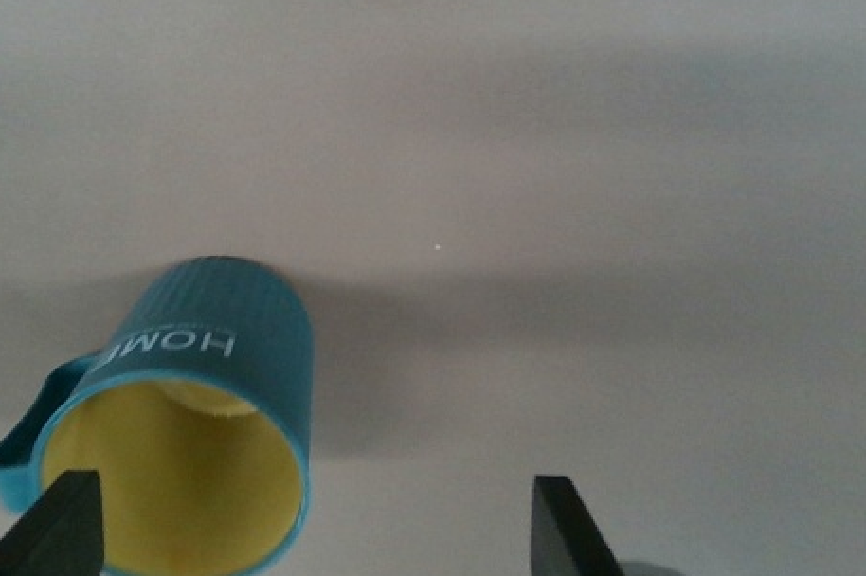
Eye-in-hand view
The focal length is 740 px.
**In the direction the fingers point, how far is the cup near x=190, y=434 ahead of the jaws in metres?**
Approximately 0.136 metres.

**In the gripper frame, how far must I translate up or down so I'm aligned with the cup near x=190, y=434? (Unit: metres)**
It's 0.043 metres down in the gripper's frame.

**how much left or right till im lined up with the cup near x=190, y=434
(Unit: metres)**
Roughly 0.063 metres to the left.

